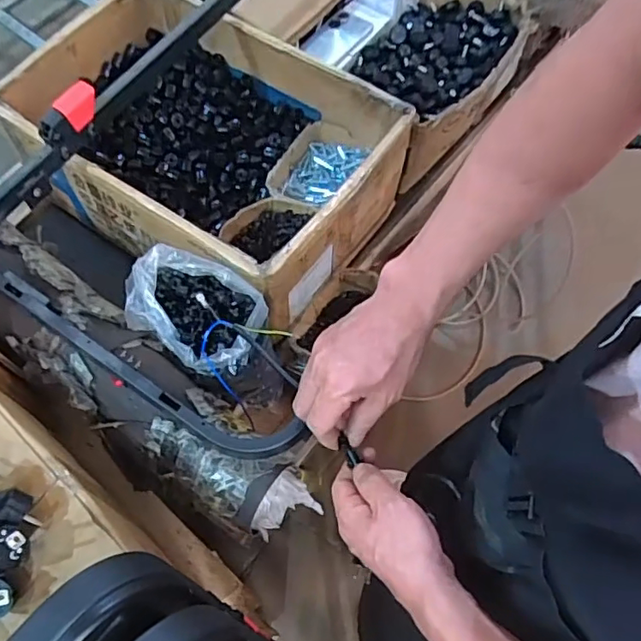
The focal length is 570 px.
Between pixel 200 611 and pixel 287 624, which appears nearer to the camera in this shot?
pixel 200 611

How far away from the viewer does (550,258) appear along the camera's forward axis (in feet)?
4.330

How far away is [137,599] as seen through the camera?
373 mm

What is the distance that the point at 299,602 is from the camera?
1244mm

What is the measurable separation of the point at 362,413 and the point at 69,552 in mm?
291

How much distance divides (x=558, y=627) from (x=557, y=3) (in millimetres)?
997

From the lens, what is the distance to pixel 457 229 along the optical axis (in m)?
0.482

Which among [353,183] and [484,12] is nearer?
[353,183]

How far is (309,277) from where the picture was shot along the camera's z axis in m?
0.792

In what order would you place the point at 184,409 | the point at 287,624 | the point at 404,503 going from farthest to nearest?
the point at 287,624 > the point at 184,409 > the point at 404,503

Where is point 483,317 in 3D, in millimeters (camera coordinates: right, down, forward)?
(421, 10, 1560)

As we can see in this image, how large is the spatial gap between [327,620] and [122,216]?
99.3 cm

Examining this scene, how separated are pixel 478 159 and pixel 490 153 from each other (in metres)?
0.010

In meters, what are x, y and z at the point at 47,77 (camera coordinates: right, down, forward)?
(-0.419, -0.357, 0.908)

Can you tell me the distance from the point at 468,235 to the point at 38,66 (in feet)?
2.447

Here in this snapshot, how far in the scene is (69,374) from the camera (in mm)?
618

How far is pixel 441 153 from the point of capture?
38.94 inches

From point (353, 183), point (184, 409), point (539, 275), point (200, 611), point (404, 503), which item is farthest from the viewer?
point (539, 275)

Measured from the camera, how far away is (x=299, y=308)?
84.2 cm

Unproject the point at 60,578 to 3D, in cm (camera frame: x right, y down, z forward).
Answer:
(-23.0, 22.9, 45.3)

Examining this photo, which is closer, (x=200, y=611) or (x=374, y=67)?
(x=200, y=611)

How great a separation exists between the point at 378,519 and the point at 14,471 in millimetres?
342

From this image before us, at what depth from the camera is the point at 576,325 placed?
54.98 inches
